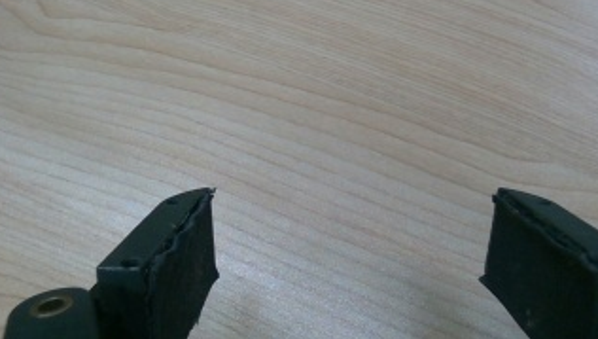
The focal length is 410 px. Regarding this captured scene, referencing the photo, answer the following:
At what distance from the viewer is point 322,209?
13.8 cm

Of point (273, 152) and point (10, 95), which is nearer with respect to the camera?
point (273, 152)

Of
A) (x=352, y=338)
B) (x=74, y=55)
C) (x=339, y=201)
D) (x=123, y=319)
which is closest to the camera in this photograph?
(x=123, y=319)

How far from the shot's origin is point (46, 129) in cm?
16.2

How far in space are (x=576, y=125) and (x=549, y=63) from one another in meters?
0.033

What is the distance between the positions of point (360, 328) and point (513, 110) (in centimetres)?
10.3

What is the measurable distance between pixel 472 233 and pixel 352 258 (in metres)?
0.040

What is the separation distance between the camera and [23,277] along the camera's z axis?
13.0cm

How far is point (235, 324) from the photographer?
0.120 meters

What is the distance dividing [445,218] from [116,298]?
0.104m

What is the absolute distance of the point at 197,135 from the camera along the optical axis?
15.7 cm

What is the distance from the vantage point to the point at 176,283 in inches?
2.97

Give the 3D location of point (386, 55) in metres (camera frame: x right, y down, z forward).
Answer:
(0.037, -0.048, 0.175)

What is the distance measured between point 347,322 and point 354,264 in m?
0.018

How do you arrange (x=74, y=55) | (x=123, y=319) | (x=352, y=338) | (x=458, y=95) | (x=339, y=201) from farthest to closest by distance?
(x=74, y=55) > (x=458, y=95) > (x=339, y=201) > (x=352, y=338) > (x=123, y=319)

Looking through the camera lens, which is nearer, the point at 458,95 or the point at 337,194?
the point at 337,194

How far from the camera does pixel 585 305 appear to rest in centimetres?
6.4

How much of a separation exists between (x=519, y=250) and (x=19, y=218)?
15.2cm

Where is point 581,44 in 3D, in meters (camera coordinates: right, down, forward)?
(0.122, -0.054, 0.174)

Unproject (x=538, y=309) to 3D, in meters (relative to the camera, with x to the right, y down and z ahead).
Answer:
(0.046, 0.027, 0.076)

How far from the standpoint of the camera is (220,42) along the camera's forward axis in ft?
0.601

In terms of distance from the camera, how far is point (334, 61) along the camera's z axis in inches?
6.86

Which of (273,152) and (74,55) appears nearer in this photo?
(273,152)
